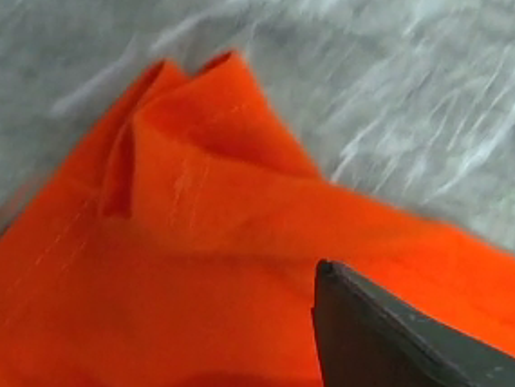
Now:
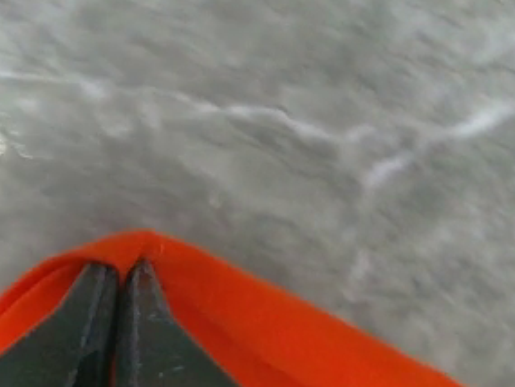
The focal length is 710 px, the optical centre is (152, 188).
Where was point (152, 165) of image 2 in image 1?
out of view
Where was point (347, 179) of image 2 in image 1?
out of view
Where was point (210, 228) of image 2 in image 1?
out of view
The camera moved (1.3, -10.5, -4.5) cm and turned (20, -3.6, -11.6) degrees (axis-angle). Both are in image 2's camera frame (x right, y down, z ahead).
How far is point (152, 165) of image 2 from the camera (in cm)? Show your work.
Match in image 1: out of view, so can't triangulate
Depth by eye ≈ 22.2 cm
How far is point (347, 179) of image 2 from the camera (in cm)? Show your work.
Match in image 1: out of view, so can't triangulate
Depth by eye ≈ 23.5 cm
